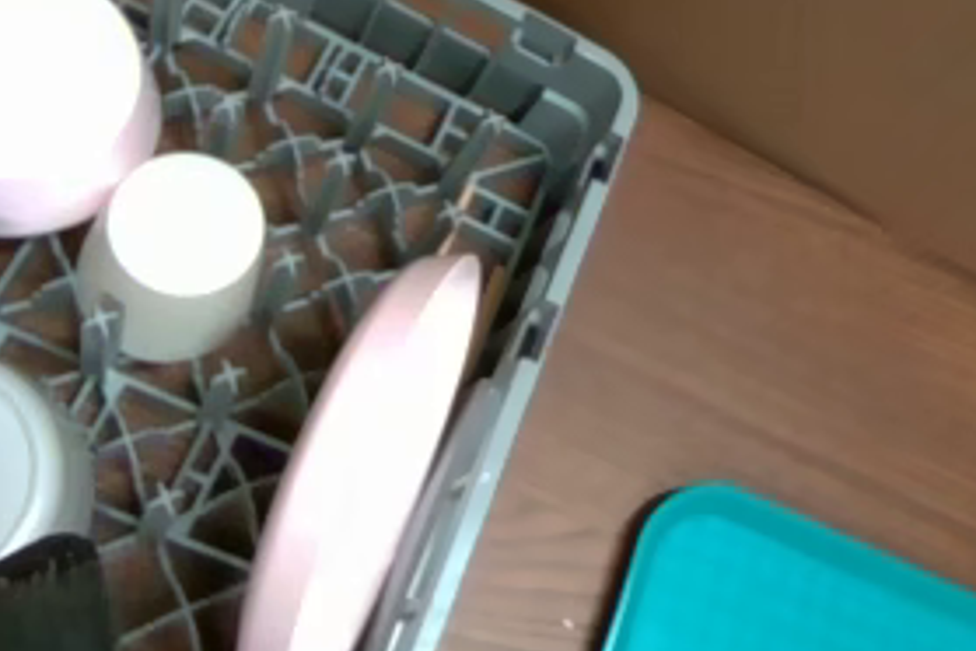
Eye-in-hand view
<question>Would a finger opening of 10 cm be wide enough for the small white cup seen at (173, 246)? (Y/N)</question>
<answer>Y.</answer>
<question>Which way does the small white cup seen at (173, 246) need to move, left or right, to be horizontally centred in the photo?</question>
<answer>Right.</answer>
